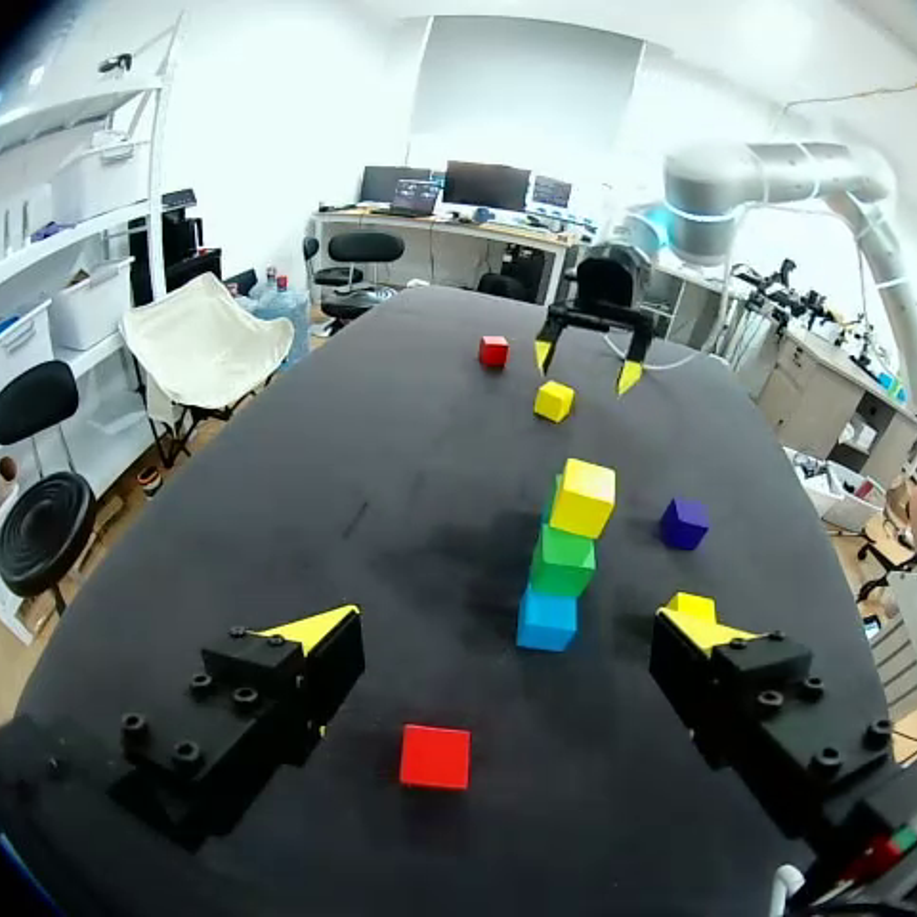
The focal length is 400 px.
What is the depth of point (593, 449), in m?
0.413
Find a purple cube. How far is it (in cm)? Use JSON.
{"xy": [684, 520], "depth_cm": 30.5}
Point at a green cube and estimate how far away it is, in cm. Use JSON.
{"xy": [560, 572], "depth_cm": 21.8}
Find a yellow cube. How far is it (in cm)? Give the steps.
Position in the image: (583, 507)
Endpoints: (575, 534), (595, 464)
Span in pixels = √((595 − 575)² + (534 − 464)²) = 73 px
True span ≈ 4.2 cm
Distance = focal length × true span / span in pixels = 400 × 4.2 / 73 = 23.0 cm
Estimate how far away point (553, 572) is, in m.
0.218
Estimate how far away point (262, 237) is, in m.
1.825
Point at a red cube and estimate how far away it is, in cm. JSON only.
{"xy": [434, 753], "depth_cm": 14.9}
